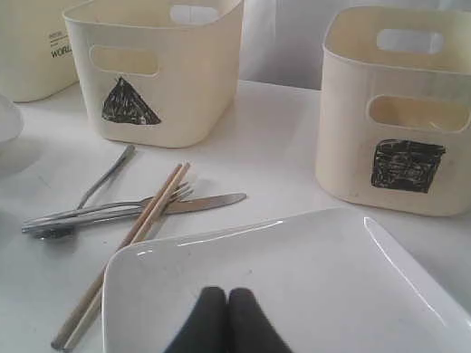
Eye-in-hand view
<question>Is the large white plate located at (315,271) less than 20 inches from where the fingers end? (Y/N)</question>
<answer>Y</answer>
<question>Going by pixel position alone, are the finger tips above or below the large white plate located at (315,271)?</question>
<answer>below</answer>
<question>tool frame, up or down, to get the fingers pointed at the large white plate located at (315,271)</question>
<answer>down</answer>
